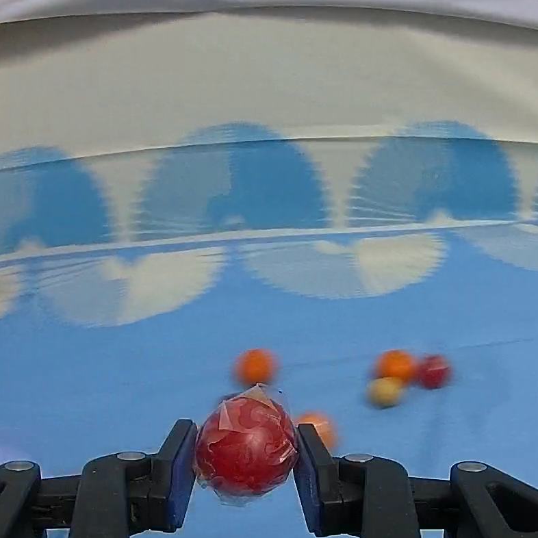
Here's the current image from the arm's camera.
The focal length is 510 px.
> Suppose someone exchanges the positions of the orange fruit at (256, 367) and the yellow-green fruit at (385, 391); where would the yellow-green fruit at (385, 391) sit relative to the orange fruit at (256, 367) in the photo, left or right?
left
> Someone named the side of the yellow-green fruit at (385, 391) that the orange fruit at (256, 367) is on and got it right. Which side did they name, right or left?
left
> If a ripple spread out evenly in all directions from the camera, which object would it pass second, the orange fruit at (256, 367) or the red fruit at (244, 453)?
the orange fruit
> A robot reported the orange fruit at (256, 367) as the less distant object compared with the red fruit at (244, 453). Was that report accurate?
no
